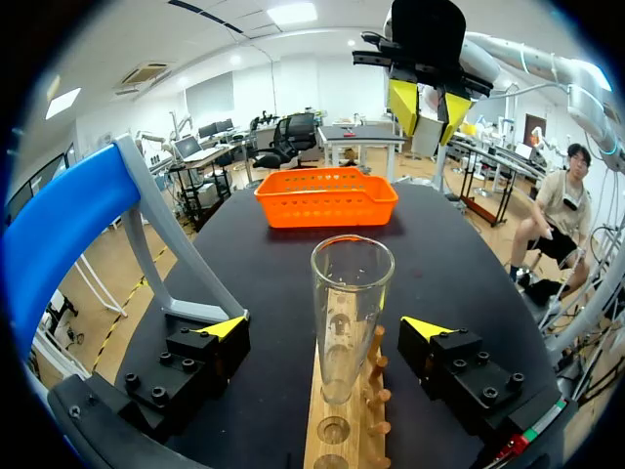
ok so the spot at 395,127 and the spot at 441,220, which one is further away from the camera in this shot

the spot at 395,127

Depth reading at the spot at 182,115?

160.3 inches

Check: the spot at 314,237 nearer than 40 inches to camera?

yes

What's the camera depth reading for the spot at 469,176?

119.0 inches

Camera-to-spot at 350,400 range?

4.5 inches

